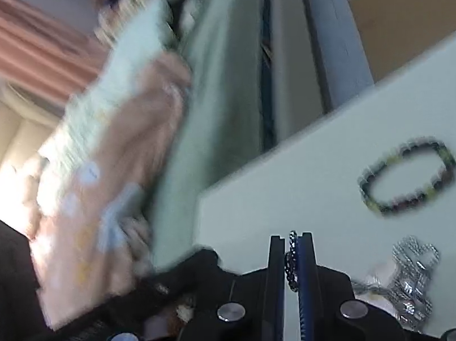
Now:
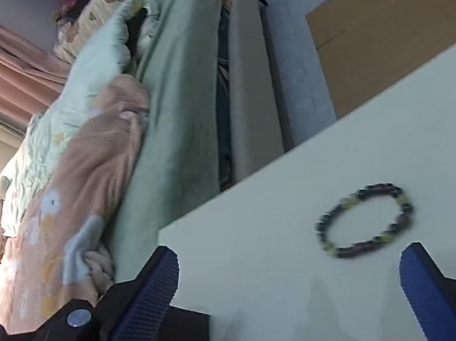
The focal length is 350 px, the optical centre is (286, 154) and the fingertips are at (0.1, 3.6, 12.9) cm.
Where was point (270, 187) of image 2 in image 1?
[312, 149]
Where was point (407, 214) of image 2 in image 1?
[450, 169]
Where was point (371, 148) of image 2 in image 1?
[414, 105]
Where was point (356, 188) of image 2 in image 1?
[399, 143]
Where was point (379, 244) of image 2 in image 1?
[422, 200]
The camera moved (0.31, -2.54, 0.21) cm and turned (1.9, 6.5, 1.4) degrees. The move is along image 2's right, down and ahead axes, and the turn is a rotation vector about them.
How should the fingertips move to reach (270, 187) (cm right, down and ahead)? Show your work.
In image 1: (312, 149)
Lens distortion: small
Corrected for the turn = (312, 149) rotated by (-1.9, -6.5, -1.4) degrees = (272, 160)
Parallax in y = 160 - 187 = -27 px
Pixels from centre = 160 - 154 = 6 px
Depth = (focal length * move down - pixels from centre * move ahead) / parallax = (350 * (-2.54) - 6 * 0.21) / (-27) = (-889 - 1.26) / (-27) = -890.26 / (-27) = 33.0 cm
Right of the camera = (x - centre x) * depth / focal length = (270 - 286) * 33.0 / 350 = -1.5 cm
Down from the camera = (y - centre y) * depth / focal length = (187 - 154) * 33.0 / 350 = 3.1 cm
Offset = (right, down, depth) - fingertips = (-1.5, 3.1, 33.0) - (0.1, 3.6, 12.9) = (-1.6, -0.5, 20.1) cm
Between the fingers? no
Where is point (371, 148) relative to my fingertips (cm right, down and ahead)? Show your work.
In image 1: (414, 105)
Lens distortion: too large to triangulate
Estimated depth ~ 27.1 cm
Right of the camera = (x - centre x) * depth / focal length = (371 - 286) * 27.1 / 350 = 6.6 cm
Down from the camera = (y - centre y) * depth / focal length = (148 - 154) * 27.1 / 350 = -0.5 cm
Offset = (right, down, depth) - fingertips = (6.6, -0.5, 27.1) - (0.1, 3.6, 12.9) = (6.5, -4.1, 14.2) cm
Between the fingers? no
